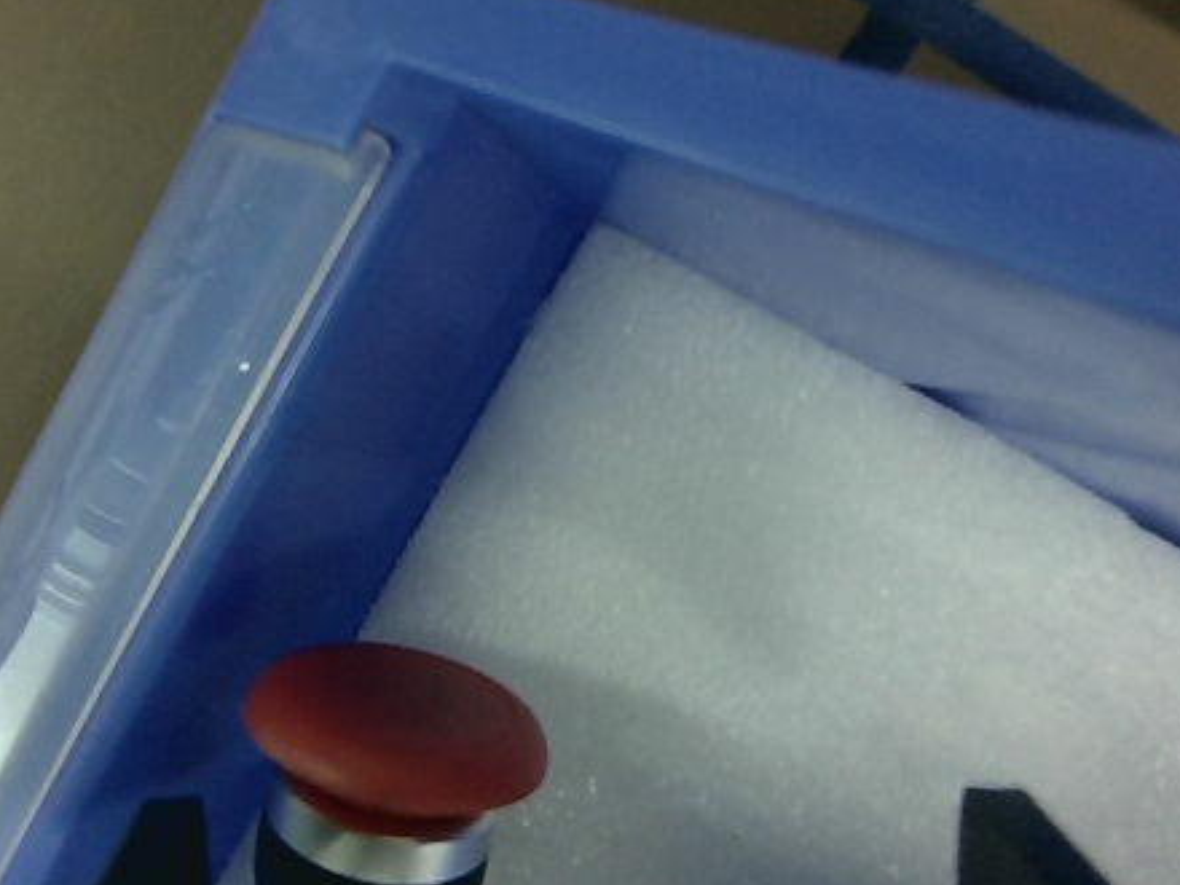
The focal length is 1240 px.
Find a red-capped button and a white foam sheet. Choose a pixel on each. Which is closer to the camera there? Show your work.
Red-capped button: at (395, 738), depth ≈ 14.5 cm
White foam sheet: at (795, 610), depth ≈ 18.2 cm
Comparison: 14.5 < 18.2
Answer: red-capped button
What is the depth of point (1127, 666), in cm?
18.1
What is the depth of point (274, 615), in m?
0.165
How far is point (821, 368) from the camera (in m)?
0.181
